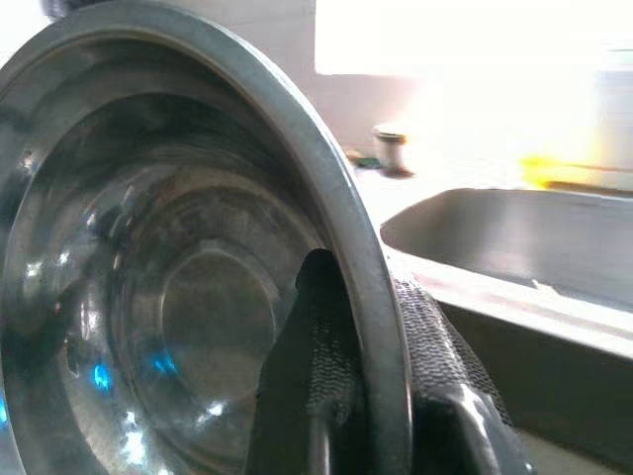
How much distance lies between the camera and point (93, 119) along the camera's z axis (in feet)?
0.379

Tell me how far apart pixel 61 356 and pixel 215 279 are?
0.204ft

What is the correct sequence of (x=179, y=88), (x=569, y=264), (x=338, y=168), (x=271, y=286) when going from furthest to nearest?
1. (x=569, y=264)
2. (x=271, y=286)
3. (x=179, y=88)
4. (x=338, y=168)

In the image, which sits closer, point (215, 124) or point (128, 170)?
point (215, 124)

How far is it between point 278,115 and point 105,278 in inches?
4.37

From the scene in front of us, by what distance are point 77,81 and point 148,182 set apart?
0.036m

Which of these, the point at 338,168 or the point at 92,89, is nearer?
the point at 338,168

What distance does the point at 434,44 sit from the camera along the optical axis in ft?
2.779

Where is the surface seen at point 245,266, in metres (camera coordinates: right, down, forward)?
(-0.022, 0.010, 0.126)

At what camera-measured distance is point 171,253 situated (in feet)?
0.451

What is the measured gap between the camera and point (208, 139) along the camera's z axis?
0.370ft

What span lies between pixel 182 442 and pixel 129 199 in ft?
0.275

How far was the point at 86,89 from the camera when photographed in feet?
0.348

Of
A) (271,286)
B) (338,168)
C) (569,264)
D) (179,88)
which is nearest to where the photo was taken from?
(338,168)

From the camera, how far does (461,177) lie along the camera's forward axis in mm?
774

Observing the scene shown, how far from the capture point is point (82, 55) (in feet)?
0.299

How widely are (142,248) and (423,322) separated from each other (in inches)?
4.26

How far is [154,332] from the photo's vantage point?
142 mm

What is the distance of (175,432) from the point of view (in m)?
0.137

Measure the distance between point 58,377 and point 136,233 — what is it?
57mm

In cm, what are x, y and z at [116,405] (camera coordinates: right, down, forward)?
(-7.0, 6.0, 14.1)

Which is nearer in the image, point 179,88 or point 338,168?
point 338,168

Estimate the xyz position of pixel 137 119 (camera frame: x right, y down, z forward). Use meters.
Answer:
(-0.051, -0.032, 0.114)
